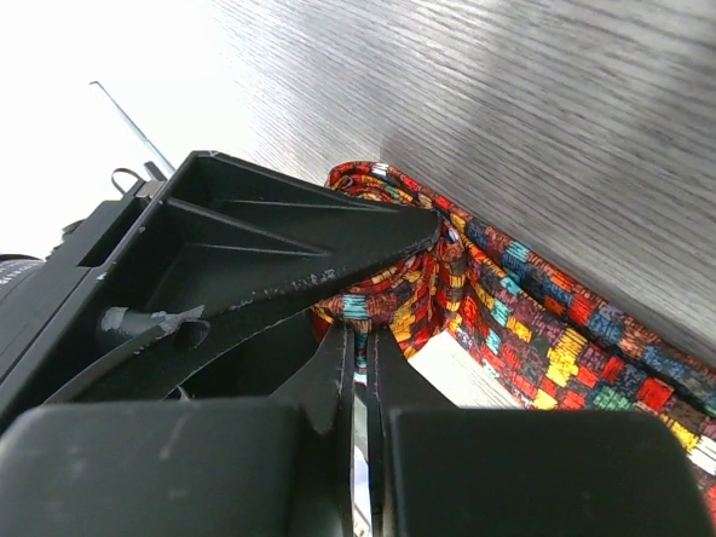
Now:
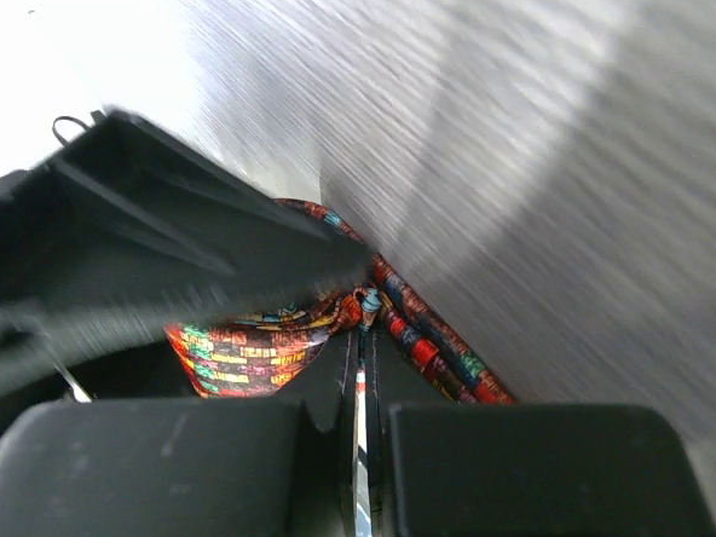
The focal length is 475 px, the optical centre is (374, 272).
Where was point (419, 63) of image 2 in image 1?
[469, 12]
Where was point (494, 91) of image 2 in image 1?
[531, 16]
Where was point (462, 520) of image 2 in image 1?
on the gripper
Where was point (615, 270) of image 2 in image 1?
[639, 135]
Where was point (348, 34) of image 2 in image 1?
[409, 6]
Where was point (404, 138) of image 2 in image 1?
[458, 81]
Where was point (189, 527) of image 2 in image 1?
on the gripper
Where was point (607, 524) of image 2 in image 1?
on the gripper
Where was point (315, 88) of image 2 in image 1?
[377, 63]
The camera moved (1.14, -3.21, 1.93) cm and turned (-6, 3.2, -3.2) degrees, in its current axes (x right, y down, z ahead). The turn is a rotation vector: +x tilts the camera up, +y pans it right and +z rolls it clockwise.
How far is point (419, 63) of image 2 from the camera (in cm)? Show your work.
Match in image 1: (469, 12)
Lens distortion: small
With the camera's turn undone = (469, 12) rotated by (6, -3.2, 3.2) degrees = (463, -48)
Parallax in y = -48 - 63 = -111 px
Pixels from centre = -48 - 272 = -320 px
Depth = (focal length * move down - pixels from centre * move ahead) / parallax = (475 * (-3.21) - (-320) * 1.93) / (-111) = (-1524.75 - (-617.6)) / (-111) = -907.15 / (-111) = 8.2 cm
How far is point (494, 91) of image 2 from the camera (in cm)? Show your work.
Match in image 1: (531, 16)
Lens distortion: small
With the camera's turn undone = (531, 16) rotated by (6, -3.2, 3.2) degrees = (527, -38)
Parallax in y = -38 - 91 = -129 px
Pixels from centre = -38 - 272 = -310 px
Depth = (focal length * move down - pixels from centre * move ahead) / parallax = (475 * (-3.21) - (-310) * 1.93) / (-129) = (-1524.75 - (-598.3)) / (-129) = -926.45 / (-129) = 7.2 cm
